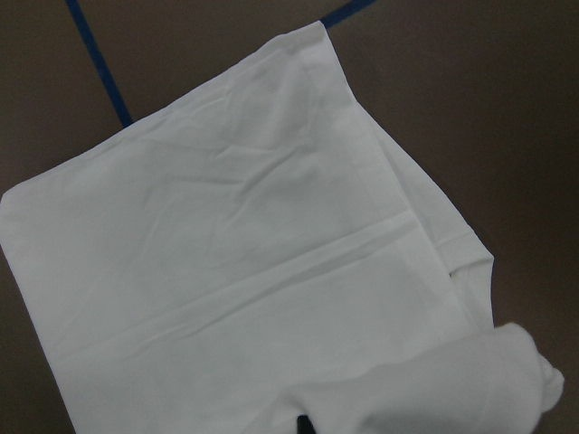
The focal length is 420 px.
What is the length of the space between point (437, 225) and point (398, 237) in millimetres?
29

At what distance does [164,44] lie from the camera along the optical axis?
0.346 metres

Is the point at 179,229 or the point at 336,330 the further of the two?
the point at 179,229

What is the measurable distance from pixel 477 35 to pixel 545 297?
0.194m

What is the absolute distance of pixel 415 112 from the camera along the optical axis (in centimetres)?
31.0

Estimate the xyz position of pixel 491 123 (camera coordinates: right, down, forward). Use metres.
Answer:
(0.144, -0.066, 0.301)

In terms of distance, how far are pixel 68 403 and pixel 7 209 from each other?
0.566 ft

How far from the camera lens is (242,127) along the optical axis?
0.329 metres

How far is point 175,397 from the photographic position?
330 millimetres

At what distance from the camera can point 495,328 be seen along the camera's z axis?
293 mm

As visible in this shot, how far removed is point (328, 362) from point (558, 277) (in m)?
0.172

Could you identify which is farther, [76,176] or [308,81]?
[76,176]

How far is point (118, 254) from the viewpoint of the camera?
1.130ft

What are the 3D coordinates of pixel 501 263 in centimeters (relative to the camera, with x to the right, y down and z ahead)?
(14.9, 3.4, 29.6)

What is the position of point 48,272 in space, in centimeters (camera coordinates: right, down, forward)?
(-20.5, 4.8, 35.3)

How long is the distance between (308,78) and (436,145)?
109 mm

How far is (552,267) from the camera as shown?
290 mm

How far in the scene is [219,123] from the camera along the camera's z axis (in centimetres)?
33.3

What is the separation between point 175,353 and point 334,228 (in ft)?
0.528

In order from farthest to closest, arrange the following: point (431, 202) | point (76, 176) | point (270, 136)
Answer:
1. point (76, 176)
2. point (270, 136)
3. point (431, 202)

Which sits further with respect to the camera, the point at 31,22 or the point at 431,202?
the point at 31,22

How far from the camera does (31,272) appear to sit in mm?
355

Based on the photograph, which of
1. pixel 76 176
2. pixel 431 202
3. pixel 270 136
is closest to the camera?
pixel 431 202
